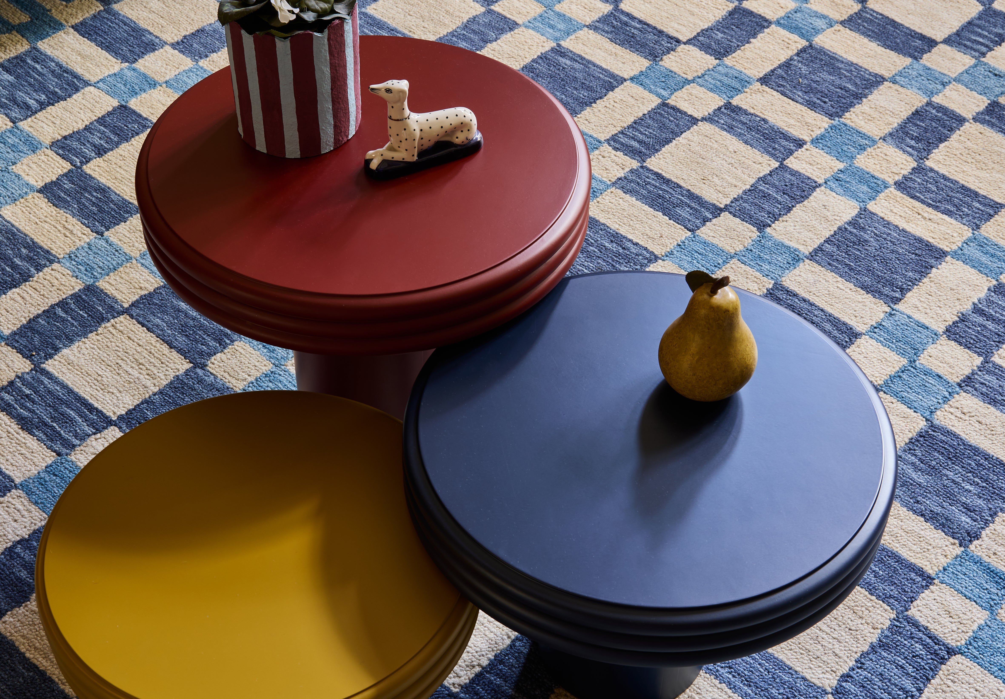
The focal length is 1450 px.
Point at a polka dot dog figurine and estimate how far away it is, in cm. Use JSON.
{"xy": [419, 135], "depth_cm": 146.4}
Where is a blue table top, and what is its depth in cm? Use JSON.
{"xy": [651, 450], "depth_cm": 133.3}
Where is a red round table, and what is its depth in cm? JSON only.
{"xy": [369, 229], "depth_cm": 141.6}
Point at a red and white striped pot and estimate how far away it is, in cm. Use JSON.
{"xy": [296, 89], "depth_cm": 143.1}
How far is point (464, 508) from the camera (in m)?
1.28
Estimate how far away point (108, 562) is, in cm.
129.0
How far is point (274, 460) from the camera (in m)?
1.37
